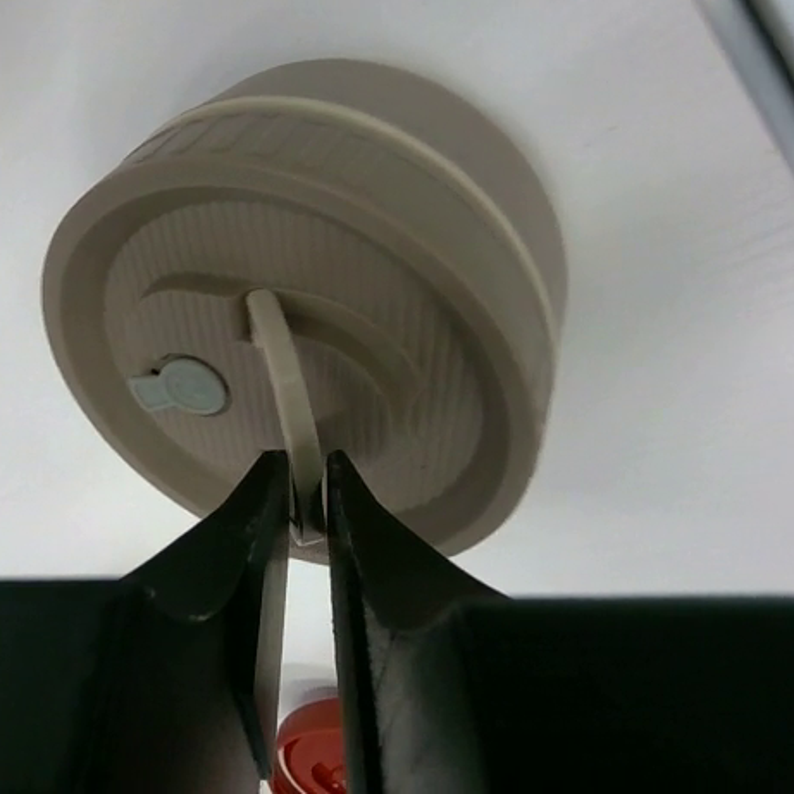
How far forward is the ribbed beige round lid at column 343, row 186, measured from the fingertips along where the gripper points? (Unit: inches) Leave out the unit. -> 0.6
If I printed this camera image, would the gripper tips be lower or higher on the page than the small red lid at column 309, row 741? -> Higher.
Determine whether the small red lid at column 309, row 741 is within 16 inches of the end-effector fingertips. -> Yes.
